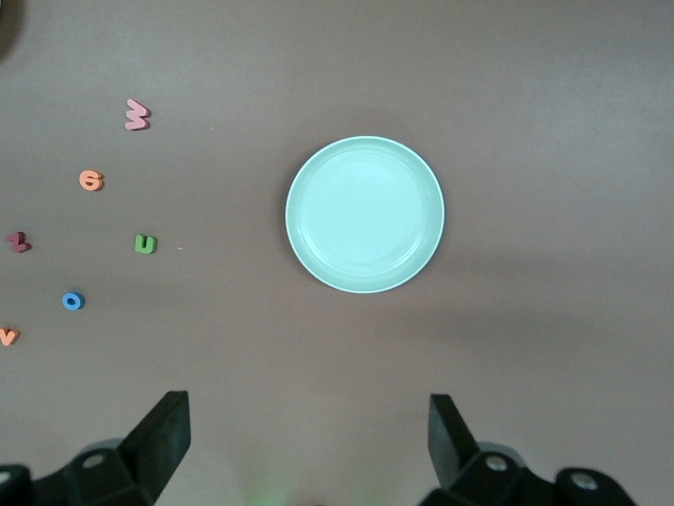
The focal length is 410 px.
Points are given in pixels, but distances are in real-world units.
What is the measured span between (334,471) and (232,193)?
0.450 metres

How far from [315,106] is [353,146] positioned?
0.222 feet

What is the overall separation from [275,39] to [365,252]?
0.928 ft

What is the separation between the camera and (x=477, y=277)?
1.813 feet

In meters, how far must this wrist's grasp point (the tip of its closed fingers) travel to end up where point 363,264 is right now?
0.387

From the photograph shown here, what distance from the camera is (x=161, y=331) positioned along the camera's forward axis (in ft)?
1.890

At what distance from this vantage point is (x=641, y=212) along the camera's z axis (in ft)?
1.739

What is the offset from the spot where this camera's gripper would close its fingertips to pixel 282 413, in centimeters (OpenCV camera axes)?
(-7.4, 17.8, 44.3)

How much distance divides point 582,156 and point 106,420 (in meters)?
0.768

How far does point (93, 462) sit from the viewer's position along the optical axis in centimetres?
10.4

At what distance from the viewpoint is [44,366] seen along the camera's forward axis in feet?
1.939

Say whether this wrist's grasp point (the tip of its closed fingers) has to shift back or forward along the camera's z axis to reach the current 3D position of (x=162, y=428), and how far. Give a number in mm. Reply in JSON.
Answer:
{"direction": "back", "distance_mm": 37}

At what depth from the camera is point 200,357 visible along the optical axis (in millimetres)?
586

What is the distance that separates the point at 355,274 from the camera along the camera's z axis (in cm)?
54.6

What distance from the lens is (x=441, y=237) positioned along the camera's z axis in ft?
1.770

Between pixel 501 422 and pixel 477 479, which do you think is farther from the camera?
pixel 501 422

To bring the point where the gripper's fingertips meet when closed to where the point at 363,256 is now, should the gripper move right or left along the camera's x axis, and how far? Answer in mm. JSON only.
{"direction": "right", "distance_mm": 43}

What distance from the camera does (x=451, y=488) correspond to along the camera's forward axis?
9.6 cm

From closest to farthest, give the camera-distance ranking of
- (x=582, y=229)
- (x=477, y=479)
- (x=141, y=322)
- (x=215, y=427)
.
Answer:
(x=477, y=479), (x=582, y=229), (x=141, y=322), (x=215, y=427)

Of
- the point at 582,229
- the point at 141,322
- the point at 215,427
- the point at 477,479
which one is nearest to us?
the point at 477,479

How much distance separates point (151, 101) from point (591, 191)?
0.570 m

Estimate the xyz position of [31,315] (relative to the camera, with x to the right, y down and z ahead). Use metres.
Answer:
(-0.437, 0.086, 0.571)

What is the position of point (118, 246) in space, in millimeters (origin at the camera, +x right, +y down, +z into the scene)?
(-298, -11, 546)

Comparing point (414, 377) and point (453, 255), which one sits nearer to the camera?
point (453, 255)

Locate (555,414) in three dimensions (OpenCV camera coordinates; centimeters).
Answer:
(32.2, 23.9, 60.3)

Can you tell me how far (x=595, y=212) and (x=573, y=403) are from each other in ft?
0.931
